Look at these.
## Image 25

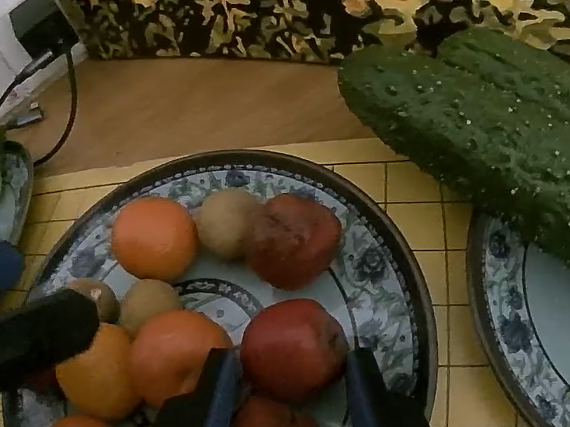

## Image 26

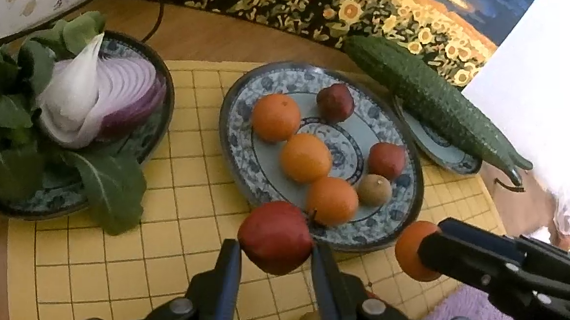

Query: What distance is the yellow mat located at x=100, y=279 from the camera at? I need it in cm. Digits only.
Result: 14.0
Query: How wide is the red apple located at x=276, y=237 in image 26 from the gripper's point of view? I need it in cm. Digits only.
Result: 2.7
